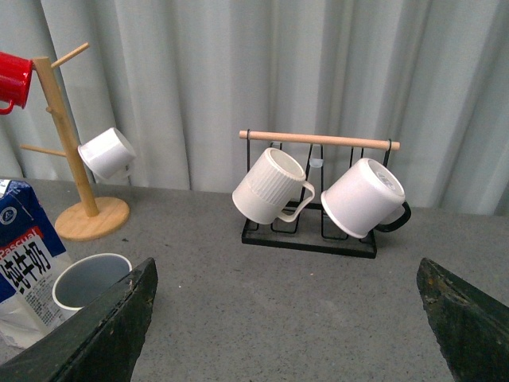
Question: is the gripper right of the milk carton at [34, 256]
True or false?
Answer: true

Question: How far am I from the cup at [276, 177], measured at the fingertips? Answer in cm. No need to be exact.
Answer: I estimate 36 cm.

